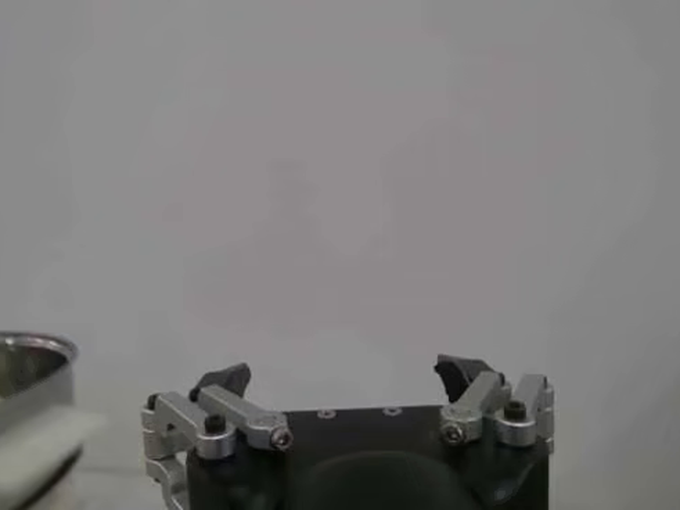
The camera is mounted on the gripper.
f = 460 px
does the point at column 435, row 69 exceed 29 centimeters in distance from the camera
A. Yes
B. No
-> A.
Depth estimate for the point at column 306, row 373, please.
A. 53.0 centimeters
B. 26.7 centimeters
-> A.
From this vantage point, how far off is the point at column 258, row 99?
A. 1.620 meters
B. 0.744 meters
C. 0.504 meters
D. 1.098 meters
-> C.
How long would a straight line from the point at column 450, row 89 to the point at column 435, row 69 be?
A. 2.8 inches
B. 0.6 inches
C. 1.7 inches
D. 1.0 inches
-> D.
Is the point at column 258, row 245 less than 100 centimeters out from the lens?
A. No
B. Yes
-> B.
